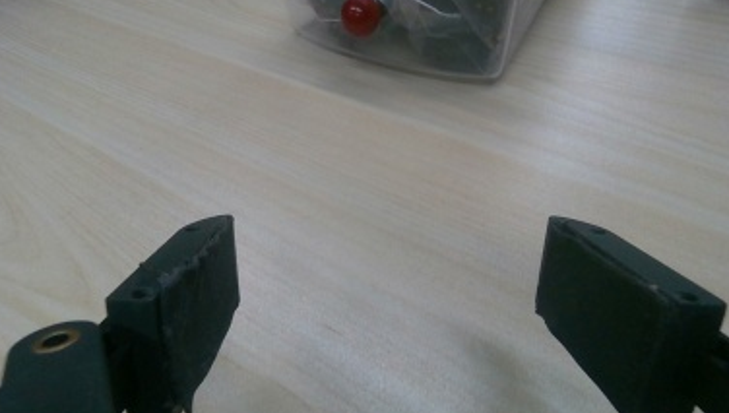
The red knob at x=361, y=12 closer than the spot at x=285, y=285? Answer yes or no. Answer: no
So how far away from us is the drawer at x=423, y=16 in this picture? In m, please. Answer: 0.177 m
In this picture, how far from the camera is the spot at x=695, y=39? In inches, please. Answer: 8.8 in
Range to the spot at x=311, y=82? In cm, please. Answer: 20.5 cm
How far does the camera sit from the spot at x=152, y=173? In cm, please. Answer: 16.6 cm
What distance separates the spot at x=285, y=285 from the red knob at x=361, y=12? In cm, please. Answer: 11.8 cm
